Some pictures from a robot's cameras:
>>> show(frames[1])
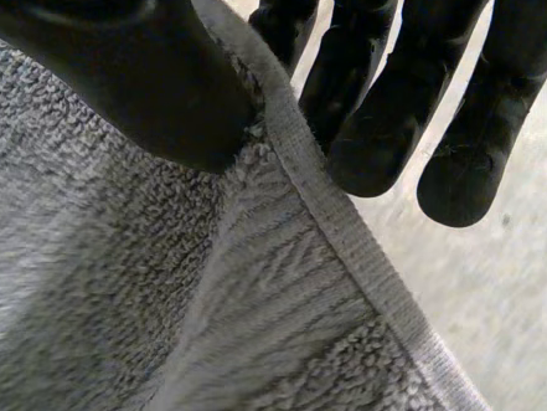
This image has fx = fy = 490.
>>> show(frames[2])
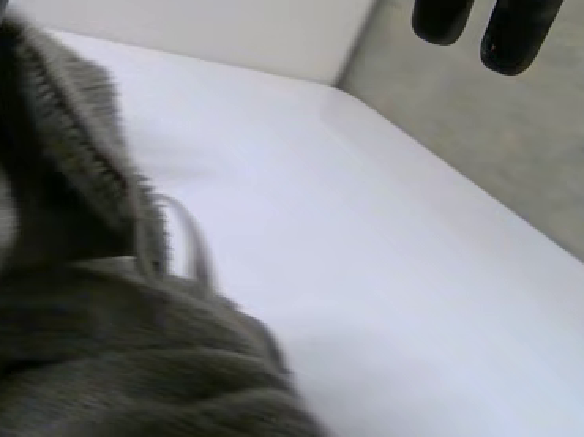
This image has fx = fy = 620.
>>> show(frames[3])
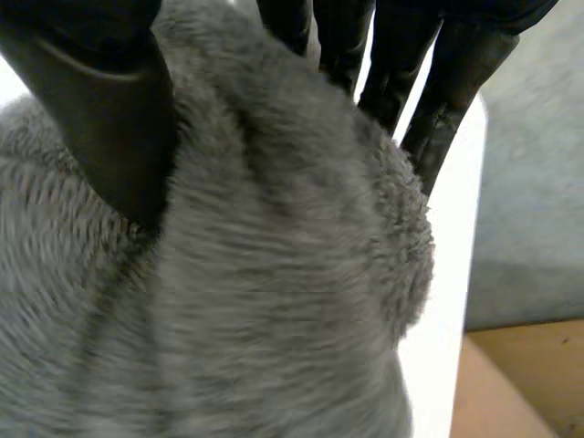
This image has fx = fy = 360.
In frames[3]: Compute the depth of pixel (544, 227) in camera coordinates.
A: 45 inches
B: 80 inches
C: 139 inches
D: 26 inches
D: 26 inches
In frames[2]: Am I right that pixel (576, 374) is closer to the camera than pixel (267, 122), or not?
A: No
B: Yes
B: Yes
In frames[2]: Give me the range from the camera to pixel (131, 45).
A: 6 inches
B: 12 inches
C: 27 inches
C: 27 inches
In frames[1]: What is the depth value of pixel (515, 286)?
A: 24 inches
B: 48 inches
A: 24 inches
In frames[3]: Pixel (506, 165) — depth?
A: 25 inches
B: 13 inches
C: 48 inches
A: 25 inches
